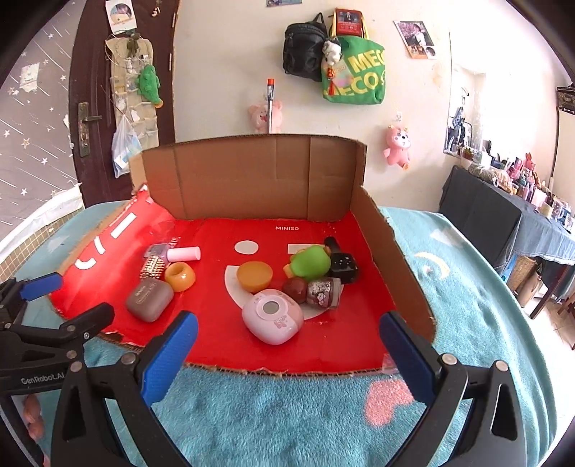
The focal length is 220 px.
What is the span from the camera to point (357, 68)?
73.4 cm

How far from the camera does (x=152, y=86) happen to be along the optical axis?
74.9cm

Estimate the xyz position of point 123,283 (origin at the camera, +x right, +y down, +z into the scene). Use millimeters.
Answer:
(-208, 43, 220)

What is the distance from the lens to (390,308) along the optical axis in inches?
6.91

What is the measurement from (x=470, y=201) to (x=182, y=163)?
128.1cm

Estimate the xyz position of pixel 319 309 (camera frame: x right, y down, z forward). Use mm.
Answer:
(31, 59, 211)

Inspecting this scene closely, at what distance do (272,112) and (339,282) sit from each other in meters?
1.120

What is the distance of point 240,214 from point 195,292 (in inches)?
6.69

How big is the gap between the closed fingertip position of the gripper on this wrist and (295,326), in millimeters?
51

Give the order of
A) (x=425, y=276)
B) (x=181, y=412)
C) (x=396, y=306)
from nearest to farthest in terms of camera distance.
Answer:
(x=181, y=412) → (x=396, y=306) → (x=425, y=276)

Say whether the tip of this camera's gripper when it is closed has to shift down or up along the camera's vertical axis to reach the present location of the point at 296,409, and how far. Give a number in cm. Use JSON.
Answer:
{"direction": "down", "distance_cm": 8.1}

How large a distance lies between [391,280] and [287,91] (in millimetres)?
1219

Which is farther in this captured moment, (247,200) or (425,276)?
(247,200)

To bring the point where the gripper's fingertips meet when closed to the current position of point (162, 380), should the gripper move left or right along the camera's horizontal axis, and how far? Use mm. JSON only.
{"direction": "left", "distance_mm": 51}

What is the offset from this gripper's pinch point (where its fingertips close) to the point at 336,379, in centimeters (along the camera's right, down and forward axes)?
(3.7, 6.8, 2.2)

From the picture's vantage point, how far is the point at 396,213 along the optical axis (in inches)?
16.26

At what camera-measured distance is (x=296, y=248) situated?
298mm

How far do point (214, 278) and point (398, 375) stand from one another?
0.697ft

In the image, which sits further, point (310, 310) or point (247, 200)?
point (247, 200)

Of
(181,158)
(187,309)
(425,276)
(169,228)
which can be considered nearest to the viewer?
(187,309)

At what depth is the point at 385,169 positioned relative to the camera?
116.4 cm

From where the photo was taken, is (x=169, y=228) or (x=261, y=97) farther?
(x=261, y=97)

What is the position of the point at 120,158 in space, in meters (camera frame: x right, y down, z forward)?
(-0.798, -0.432, 0.758)

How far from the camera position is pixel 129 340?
14.1 centimetres

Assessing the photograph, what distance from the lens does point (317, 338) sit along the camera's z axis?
0.182m

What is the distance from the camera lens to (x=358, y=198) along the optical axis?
293mm

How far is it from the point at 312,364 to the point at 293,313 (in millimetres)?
46
